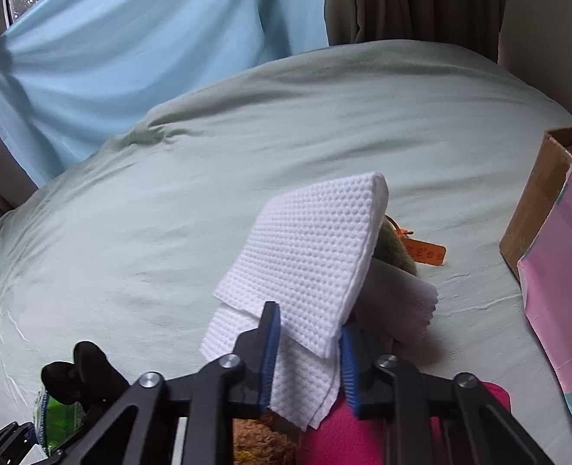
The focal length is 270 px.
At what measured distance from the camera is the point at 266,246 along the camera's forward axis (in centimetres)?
15.4

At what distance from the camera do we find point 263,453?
0.09 meters

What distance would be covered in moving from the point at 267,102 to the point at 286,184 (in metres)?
0.22

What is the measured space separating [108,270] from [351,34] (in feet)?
2.22

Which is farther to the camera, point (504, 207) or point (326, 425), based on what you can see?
point (504, 207)

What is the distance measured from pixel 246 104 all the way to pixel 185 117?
11.2 cm

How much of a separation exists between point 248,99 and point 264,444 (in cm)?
44.7

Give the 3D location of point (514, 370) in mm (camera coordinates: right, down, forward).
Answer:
(139, 84, 100)

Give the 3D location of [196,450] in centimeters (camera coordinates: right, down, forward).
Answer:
(-2.2, 4.8, 4.2)

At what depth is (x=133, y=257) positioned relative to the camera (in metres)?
0.24

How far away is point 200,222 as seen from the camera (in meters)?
0.25

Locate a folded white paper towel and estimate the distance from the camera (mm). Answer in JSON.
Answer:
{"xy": [305, 259], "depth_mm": 125}

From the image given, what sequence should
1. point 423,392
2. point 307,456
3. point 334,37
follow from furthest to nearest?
1. point 334,37
2. point 307,456
3. point 423,392

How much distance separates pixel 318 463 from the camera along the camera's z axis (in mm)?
75

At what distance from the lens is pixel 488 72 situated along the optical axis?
1.157 feet

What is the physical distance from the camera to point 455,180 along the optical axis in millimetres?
204

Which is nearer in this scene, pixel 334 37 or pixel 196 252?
pixel 196 252

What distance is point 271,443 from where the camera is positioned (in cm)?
9.1
